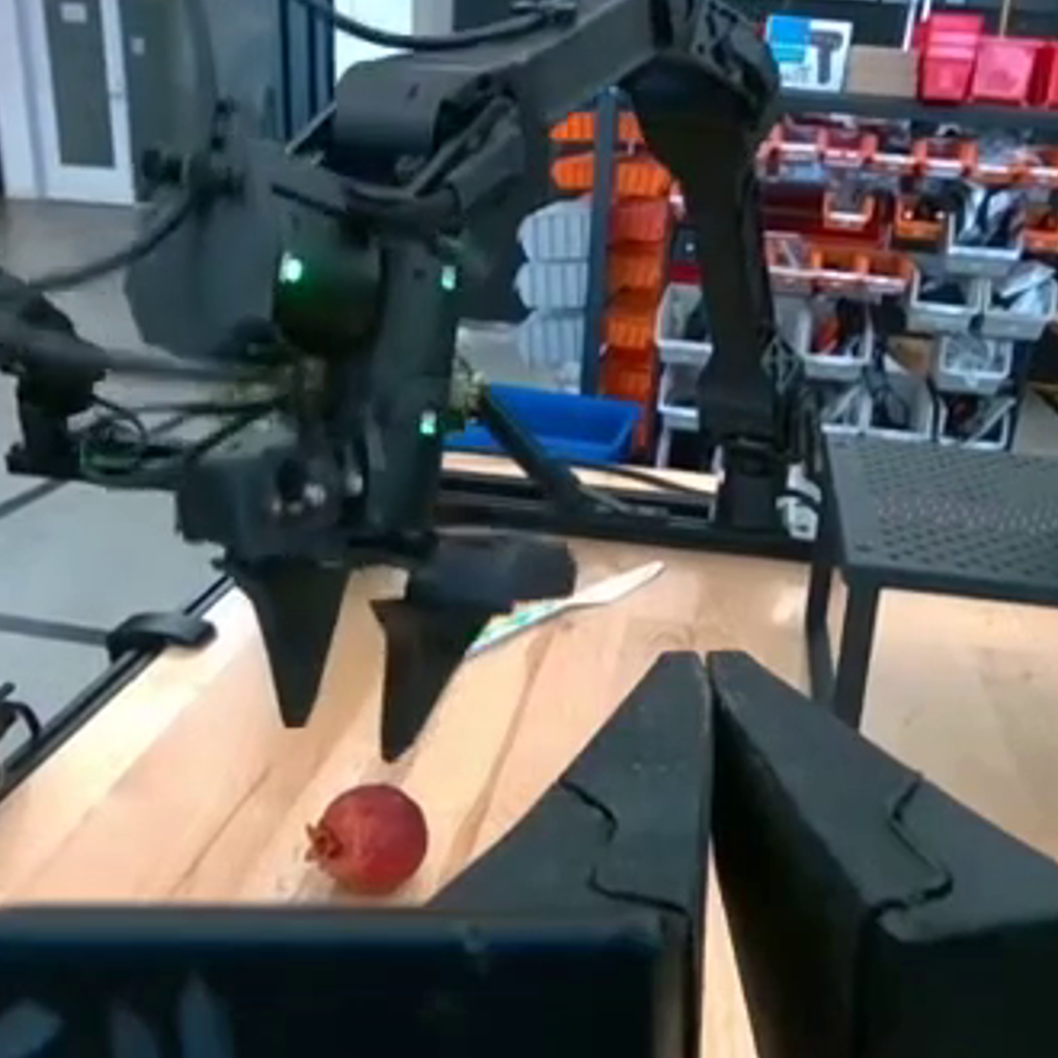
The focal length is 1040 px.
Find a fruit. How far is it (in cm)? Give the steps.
Pixel: (370, 835)
Edges: (333, 876), (410, 799)
Size in pixels = sqrt((410 - 333)^2 + (876 - 799)^2) = 109 px
Real size ≈ 4.5 cm
Distance = focal length * real size / size in pixels = 1040 * 4.5 / 109 = 42.9 cm
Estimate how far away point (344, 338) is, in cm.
37.1
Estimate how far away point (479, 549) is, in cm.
37.9
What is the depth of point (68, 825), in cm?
48.4
